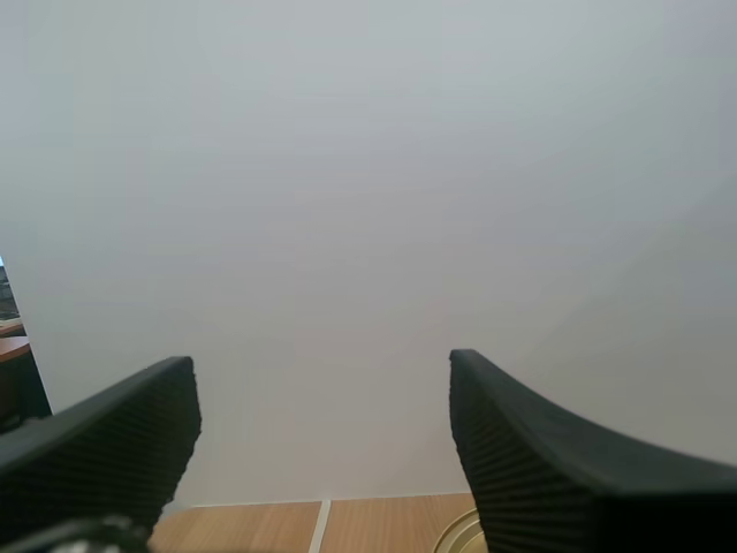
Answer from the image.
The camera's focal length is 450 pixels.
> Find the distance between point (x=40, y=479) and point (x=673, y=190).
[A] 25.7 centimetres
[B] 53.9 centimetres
[B]
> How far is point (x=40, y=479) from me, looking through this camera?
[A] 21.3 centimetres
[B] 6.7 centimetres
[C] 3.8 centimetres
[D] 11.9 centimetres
[B]
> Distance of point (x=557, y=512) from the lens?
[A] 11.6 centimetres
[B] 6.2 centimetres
[B]
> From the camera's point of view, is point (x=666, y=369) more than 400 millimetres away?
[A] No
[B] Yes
[B]
